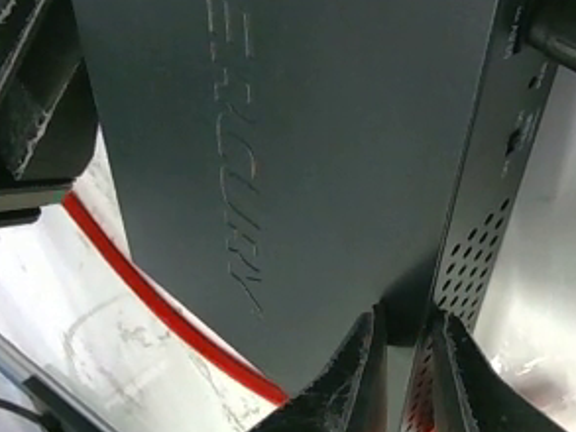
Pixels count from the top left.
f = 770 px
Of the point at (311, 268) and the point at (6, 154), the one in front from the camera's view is the point at (311, 268).
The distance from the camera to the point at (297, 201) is 15 cm.
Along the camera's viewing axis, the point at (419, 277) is 13 cm out.
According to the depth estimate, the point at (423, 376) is 16 cm from the camera.
